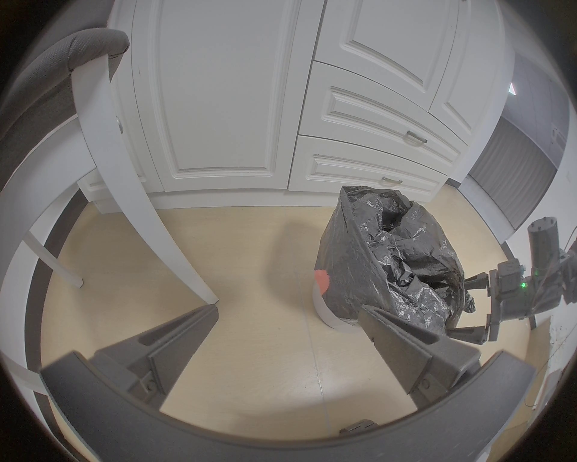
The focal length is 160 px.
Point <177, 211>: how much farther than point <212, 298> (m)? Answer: 0.171
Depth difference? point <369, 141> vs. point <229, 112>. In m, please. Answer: 0.100
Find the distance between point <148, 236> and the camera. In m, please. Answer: 0.121
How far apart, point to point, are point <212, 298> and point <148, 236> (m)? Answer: 0.235
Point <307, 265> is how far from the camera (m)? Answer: 0.431
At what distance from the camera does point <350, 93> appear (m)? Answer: 0.282
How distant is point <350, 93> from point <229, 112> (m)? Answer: 0.291
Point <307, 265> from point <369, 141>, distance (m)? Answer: 0.407
